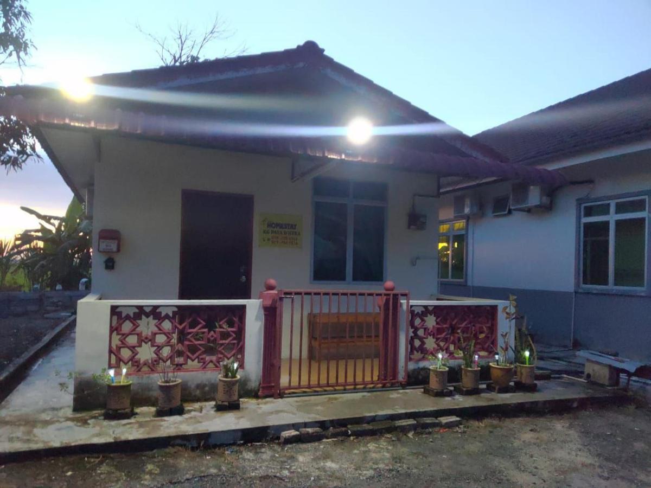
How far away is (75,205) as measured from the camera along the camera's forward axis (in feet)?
51.9

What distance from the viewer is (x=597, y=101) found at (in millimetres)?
11930

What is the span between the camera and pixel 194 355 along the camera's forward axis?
517cm

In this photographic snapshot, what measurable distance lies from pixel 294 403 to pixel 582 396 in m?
3.47

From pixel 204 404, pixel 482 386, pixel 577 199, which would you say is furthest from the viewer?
pixel 577 199

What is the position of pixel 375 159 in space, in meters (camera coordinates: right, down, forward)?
(0.64, -1.09, 6.41)

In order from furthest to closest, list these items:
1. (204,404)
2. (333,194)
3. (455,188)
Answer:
(455,188) > (333,194) > (204,404)

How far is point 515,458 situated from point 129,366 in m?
3.77

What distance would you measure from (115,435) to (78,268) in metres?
12.3

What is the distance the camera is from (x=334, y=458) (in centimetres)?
418

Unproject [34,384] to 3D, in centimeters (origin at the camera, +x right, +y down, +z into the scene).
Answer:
(-345, 167, 589)

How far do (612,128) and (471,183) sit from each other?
121 inches

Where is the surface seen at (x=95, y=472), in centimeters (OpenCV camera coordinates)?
(-174, 172, 376)

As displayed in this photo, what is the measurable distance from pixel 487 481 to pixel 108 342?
3.68 meters

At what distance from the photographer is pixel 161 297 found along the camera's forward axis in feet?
21.9

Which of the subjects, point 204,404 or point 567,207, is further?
point 567,207

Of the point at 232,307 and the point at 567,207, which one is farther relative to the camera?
the point at 567,207

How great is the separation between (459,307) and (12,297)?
11.5m

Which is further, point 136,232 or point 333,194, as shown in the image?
point 333,194

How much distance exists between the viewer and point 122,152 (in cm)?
648

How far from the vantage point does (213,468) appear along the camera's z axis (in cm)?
391

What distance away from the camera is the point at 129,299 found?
21.2 ft

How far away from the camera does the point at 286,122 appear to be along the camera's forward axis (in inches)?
285
